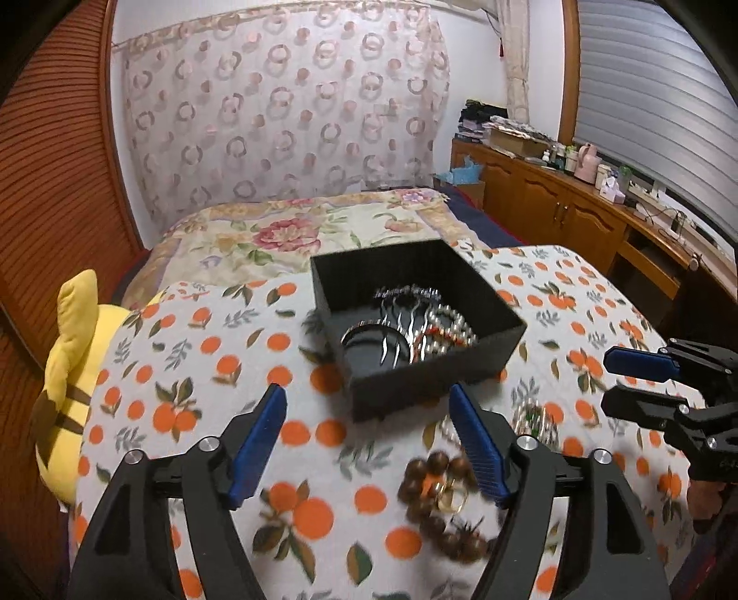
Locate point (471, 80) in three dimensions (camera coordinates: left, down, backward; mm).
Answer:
(-807, -1838, -1549)

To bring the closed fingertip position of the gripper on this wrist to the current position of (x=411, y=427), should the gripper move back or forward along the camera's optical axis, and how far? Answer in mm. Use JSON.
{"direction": "forward", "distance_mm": 52}

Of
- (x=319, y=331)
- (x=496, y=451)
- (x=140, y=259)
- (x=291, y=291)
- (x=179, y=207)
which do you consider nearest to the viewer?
(x=496, y=451)

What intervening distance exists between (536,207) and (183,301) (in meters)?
1.699

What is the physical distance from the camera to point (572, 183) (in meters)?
1.087

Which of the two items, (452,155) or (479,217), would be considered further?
(452,155)

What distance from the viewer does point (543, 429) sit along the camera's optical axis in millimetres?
174

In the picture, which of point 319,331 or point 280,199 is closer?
point 319,331

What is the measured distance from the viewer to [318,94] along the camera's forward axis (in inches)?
56.95

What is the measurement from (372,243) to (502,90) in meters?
1.908

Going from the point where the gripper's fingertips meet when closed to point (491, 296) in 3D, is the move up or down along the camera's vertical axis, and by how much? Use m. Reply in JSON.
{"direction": "up", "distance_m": 0.049}

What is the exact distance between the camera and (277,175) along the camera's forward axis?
1742 mm

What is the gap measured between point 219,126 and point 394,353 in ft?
6.496

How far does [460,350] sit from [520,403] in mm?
88

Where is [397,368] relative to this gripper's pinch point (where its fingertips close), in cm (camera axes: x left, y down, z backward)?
(-1.6, -0.6, -2.0)

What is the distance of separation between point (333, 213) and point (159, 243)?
773mm

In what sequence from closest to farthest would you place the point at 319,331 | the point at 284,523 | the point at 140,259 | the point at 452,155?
the point at 284,523
the point at 319,331
the point at 140,259
the point at 452,155

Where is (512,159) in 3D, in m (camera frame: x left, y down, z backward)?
(-0.883, -0.950, -1.391)

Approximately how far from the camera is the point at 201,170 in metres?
1.515

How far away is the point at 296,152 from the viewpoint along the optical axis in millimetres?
1677

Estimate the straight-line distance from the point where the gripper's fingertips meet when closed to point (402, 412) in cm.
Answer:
7.4

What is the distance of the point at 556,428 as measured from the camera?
0.174m

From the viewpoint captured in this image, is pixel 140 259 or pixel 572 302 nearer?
pixel 572 302

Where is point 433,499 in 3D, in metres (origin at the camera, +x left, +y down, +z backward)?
(-0.038, 0.110, -0.140)

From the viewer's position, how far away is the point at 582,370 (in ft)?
0.700

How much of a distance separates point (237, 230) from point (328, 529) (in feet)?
3.739

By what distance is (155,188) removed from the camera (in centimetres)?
144.5
